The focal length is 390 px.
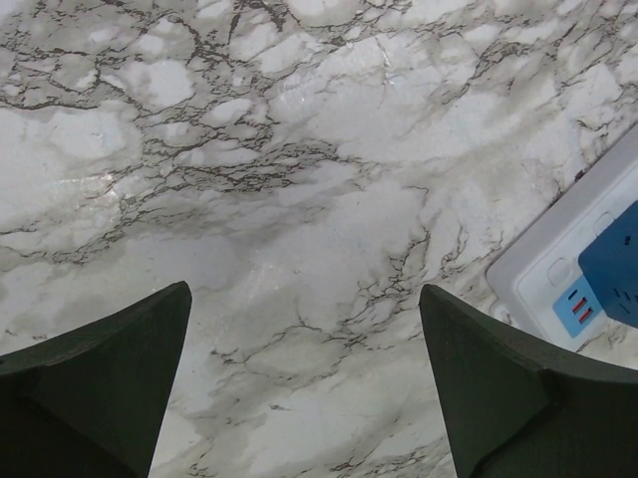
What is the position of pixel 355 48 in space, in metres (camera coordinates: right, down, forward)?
(0.018, -0.106, 0.210)

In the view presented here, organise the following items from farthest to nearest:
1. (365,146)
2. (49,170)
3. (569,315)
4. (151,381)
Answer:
(569,315) → (365,146) → (49,170) → (151,381)

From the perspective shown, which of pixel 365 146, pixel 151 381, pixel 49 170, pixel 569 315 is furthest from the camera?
pixel 569 315

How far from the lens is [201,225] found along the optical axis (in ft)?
0.683

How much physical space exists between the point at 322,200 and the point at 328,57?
7.7 centimetres

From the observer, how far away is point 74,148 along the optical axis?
18.5 cm

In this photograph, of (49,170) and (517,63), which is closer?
(49,170)

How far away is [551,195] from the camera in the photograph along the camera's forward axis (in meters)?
0.264

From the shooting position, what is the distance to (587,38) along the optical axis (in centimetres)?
24.7

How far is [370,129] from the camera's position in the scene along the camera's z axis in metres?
0.222

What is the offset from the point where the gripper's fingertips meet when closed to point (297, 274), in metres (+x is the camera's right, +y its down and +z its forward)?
(-0.008, -0.001, 0.079)

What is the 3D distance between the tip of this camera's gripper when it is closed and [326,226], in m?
0.083

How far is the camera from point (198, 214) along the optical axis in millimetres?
207

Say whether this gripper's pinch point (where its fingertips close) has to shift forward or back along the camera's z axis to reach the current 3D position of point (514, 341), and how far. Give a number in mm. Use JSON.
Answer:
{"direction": "back", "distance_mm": 59}

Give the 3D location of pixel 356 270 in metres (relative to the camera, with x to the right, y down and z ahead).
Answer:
(0.021, 0.016, 0.237)

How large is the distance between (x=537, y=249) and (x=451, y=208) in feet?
0.193

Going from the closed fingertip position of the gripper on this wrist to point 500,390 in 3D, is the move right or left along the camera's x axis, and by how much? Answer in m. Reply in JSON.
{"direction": "right", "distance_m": 0.045}

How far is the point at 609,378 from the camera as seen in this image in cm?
6.1

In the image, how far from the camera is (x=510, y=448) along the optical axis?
7.9 centimetres

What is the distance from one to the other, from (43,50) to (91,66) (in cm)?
1.9

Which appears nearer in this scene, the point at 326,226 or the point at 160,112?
the point at 160,112

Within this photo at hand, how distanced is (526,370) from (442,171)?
0.183m

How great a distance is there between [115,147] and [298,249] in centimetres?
10.7

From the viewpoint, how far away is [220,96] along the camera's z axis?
0.649 ft

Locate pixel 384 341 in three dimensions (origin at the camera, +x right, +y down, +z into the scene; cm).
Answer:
(4.0, 6.3, 25.3)

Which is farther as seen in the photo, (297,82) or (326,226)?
(326,226)

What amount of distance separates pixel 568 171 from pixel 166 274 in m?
0.265
